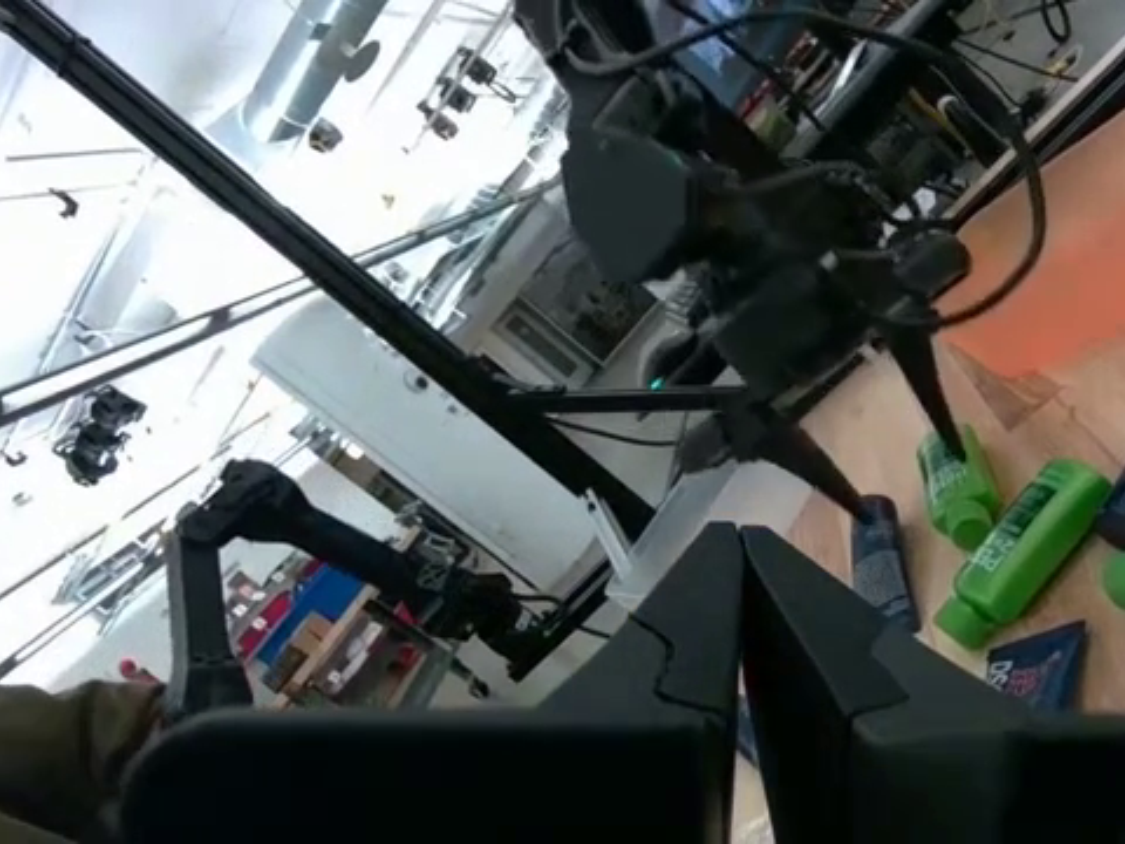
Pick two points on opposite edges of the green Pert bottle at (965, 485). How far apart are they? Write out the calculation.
Real span ≈ 3.7 cm
Edge pixels: (925, 500), (992, 476)
Span in pixels = √((992 − 925)² + (500 − 476)²) = 71 px
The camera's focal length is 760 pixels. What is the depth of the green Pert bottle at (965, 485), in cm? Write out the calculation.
Distance from the camera = focal length × real span ÷ span in pixels = 760 × 3.7 ÷ 71 = 39.6 cm
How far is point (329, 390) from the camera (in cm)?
483.6
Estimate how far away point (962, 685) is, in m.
0.061
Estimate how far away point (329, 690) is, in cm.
366.2
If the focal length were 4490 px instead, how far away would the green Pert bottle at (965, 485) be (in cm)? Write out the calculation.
Distance from the camera = focal length × real span ÷ span in pixels = 4490 × 3.7 ÷ 71 = 234.0 cm
